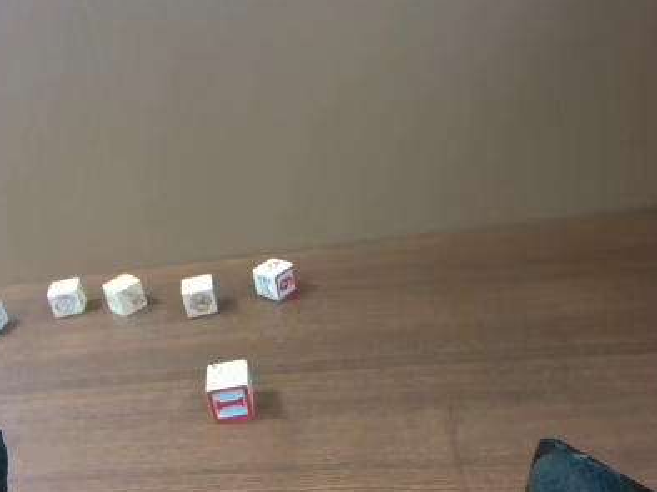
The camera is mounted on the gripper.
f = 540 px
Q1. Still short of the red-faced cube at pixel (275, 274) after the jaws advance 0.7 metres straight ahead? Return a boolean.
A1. false

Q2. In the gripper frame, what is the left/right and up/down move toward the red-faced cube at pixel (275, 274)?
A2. 0.005 metres right / 0.151 metres down

